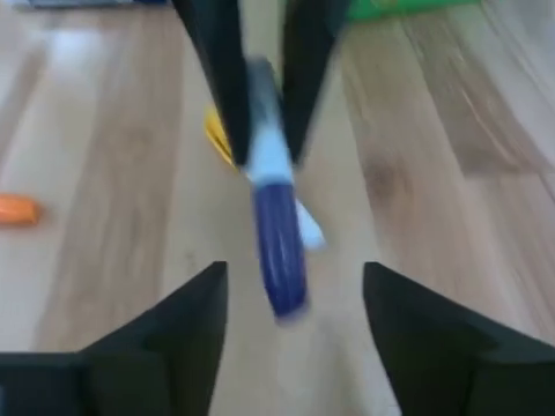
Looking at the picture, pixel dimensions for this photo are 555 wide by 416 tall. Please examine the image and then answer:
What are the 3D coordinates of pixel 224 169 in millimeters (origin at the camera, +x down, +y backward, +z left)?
(-18, -175, 25)

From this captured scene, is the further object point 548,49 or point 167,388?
point 548,49

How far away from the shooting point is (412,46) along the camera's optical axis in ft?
0.716

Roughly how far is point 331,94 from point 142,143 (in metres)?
0.101

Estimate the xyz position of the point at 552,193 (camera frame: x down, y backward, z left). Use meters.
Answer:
(-0.006, -0.163, -0.116)

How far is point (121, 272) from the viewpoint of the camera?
149 millimetres

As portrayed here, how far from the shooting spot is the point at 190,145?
7.25 inches

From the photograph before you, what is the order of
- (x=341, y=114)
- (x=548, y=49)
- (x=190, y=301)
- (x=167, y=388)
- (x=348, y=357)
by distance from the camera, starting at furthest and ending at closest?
(x=548, y=49), (x=341, y=114), (x=348, y=357), (x=190, y=301), (x=167, y=388)

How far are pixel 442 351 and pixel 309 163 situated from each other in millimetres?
117

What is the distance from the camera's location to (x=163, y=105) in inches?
7.86

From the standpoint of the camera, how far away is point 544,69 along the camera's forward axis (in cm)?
20.4

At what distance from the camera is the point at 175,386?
60 millimetres

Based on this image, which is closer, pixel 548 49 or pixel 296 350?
pixel 296 350

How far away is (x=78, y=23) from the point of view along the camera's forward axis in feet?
0.808

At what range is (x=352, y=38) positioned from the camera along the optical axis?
0.225m

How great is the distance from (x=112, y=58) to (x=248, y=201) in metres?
0.138

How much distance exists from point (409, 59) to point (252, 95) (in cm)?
13.4
